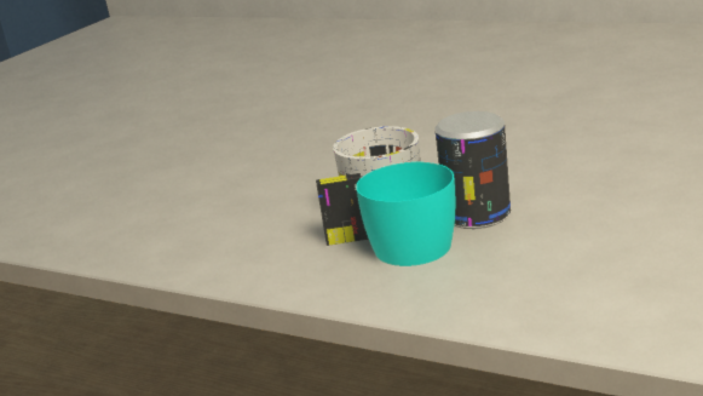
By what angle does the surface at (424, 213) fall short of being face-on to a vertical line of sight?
87 deg.

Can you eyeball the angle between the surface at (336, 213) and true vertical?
0 deg.

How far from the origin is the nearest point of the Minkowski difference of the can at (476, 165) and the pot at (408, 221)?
0.4 inches.

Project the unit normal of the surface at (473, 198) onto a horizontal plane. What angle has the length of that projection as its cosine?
0 deg.

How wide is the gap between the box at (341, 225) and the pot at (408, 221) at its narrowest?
0.3 inches.

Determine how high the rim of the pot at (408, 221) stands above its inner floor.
2.8 inches.

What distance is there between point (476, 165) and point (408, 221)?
4.2 inches.

